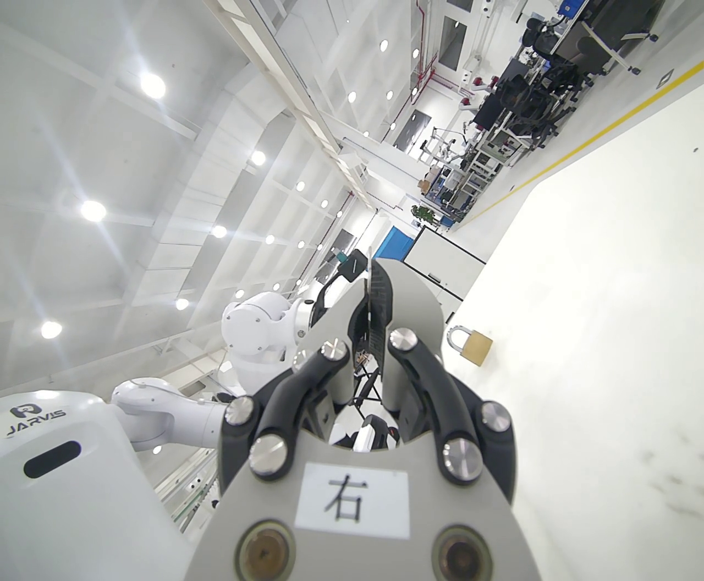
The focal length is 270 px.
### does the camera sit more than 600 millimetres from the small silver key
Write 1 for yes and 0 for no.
Small silver key not visible.

